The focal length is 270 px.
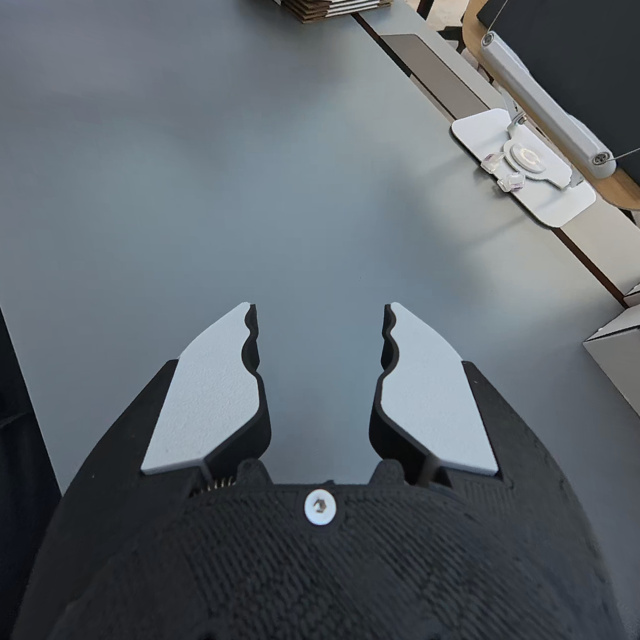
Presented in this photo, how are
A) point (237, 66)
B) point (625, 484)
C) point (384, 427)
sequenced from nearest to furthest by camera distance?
point (384, 427) < point (625, 484) < point (237, 66)

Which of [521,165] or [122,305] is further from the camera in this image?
[521,165]

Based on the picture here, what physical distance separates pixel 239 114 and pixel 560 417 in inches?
19.24

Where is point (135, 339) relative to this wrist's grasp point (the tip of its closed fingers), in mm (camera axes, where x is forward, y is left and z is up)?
(66, 145, -23)

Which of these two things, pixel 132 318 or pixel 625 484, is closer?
pixel 132 318

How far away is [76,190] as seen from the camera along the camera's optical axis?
9.69 inches

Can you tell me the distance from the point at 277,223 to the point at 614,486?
1.346 ft

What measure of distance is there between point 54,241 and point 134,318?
9.7 cm

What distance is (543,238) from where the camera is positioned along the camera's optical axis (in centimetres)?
36.7

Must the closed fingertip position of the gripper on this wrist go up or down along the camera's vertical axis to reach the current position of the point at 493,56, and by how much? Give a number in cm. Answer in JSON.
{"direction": "up", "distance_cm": 29.4}

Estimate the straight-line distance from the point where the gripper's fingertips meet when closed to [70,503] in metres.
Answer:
0.11

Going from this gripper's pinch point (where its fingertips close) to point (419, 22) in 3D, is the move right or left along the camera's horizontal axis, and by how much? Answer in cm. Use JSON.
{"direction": "right", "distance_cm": 19.9}

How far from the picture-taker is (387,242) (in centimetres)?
30.5

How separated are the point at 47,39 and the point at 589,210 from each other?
29.65 inches

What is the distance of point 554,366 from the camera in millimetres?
289

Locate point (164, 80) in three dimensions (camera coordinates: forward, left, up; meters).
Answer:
(0.324, 0.187, 0.289)

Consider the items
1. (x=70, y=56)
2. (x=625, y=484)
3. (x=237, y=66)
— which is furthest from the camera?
(x=237, y=66)

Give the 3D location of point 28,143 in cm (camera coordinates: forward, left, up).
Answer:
(25.3, 27.4, 16.6)

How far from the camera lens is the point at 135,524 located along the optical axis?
2.00 inches

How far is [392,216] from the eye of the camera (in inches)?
12.66

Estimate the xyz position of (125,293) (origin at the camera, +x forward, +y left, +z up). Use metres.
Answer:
(0.222, 0.160, 0.022)

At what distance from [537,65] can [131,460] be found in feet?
1.57

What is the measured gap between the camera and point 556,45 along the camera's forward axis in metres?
0.28

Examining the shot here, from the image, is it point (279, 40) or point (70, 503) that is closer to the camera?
point (70, 503)

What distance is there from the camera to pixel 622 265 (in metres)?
0.38

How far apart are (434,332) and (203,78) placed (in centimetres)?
43.4

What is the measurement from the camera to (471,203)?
36.2cm
